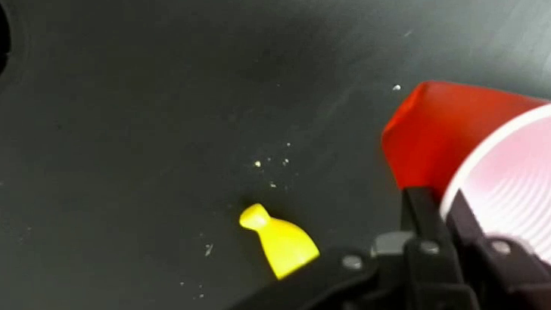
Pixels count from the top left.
The depth gap between pixel column 406, row 290 and the farther pixel column 48, row 10 is 17 centimeters.
The 3D distance between pixel column 306, row 203 and pixel column 48, row 206 comes to 15 centimeters.
The distance between the lens and pixel column 341, row 154 is 33 centimeters.
The camera is separated from pixel column 306, row 203 by 34 centimeters.
Seen from the camera, pixel column 215, row 292 lies at a depth of 36 centimeters.
From where the picture was taken, pixel column 351, row 168 is about 33 centimeters away.
From the look of it, pixel column 48, row 206 is 33 centimeters from the camera.
